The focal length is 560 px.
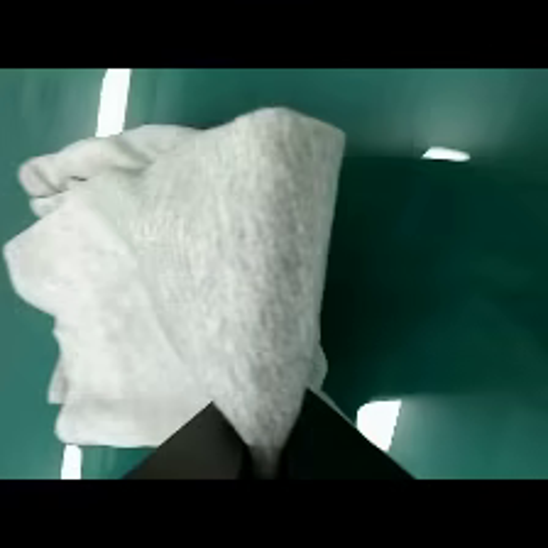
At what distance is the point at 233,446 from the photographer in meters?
0.120

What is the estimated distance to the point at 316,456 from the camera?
0.365 feet

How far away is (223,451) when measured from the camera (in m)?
0.116
